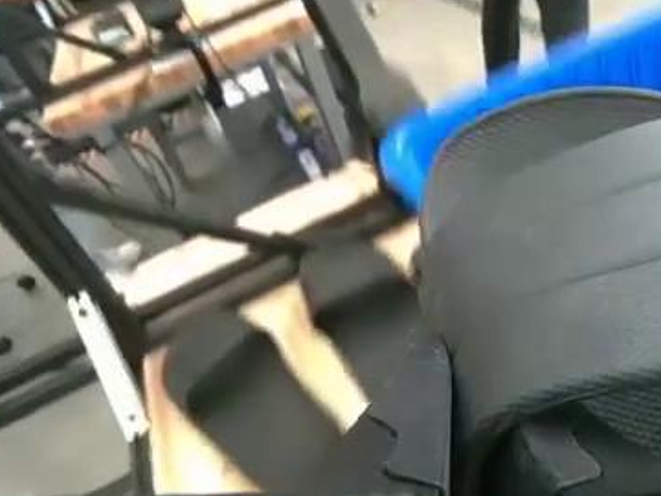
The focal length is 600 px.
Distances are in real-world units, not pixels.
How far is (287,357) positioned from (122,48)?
1.351 meters

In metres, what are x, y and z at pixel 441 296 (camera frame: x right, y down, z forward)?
(0.020, 0.009, 0.106)

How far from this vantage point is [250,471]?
49.7 centimetres

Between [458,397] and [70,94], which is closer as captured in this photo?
[458,397]

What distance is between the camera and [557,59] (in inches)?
19.42

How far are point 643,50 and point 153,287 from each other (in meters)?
0.601

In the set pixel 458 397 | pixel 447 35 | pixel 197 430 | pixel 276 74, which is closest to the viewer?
pixel 458 397

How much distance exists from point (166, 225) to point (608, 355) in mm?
611

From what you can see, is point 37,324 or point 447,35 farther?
point 447,35

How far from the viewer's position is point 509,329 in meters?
0.085

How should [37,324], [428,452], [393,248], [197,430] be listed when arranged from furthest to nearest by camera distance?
1. [37,324]
2. [393,248]
3. [197,430]
4. [428,452]

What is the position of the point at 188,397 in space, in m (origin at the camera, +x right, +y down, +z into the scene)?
(-0.127, 0.136, 0.565)

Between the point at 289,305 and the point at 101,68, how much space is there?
1252 millimetres

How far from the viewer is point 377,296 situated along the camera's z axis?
23.04 inches

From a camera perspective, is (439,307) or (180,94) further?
(180,94)

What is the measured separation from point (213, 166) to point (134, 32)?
117.2cm

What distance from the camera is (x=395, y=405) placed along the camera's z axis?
0.076 m

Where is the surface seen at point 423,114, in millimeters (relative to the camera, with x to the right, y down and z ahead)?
(77, -110, 490)

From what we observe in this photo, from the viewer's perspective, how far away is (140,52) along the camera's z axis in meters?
1.634

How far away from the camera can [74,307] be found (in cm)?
64.5

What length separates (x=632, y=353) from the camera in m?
0.071

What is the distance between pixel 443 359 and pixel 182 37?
1621 mm

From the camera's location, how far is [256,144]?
2.852 m
